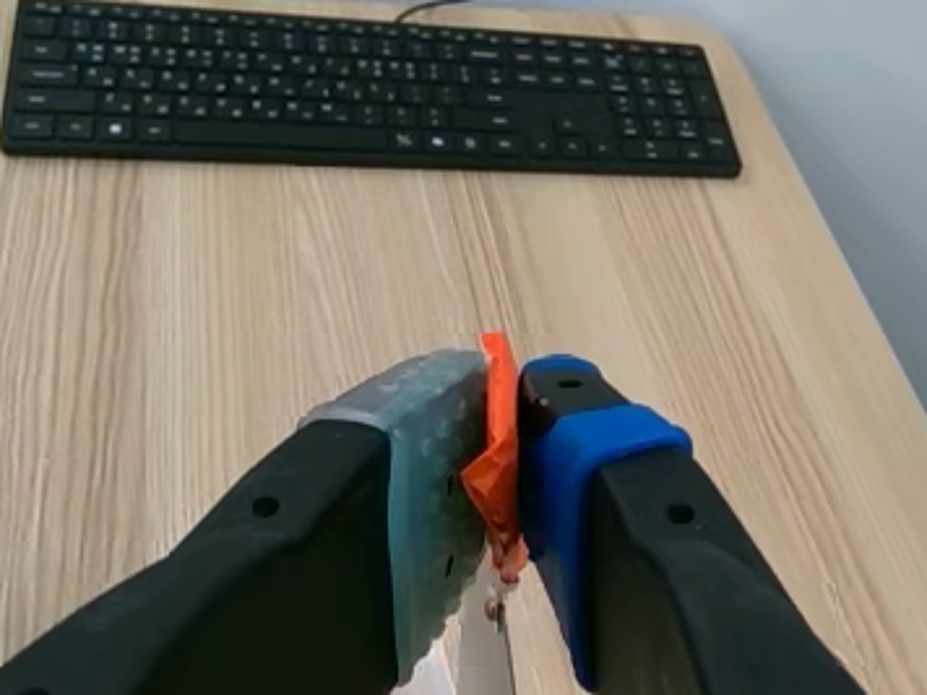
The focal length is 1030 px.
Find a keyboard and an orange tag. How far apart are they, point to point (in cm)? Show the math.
Keyboard: at (108, 76), depth: about 54.3 cm
Orange tag: at (490, 477), depth: about 11.8 cm
Difference across the image: about 30.4 cm
Depth difference = 54.3 - 11.8 = 42.5 cm
Distance = sqrt(difference across the image^2 + depth difference^2) = sqrt(30.4^2 + 42.5^2) = 52.3 cm
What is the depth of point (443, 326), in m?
0.516
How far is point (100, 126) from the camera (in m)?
0.526
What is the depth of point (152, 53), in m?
0.560
